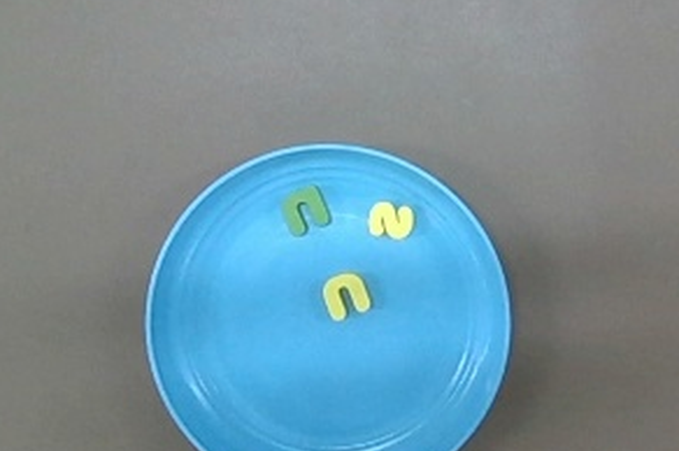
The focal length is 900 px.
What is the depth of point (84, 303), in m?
0.513
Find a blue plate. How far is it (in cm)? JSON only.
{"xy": [331, 340], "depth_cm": 51.1}
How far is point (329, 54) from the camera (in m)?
0.507
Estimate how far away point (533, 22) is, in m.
0.508
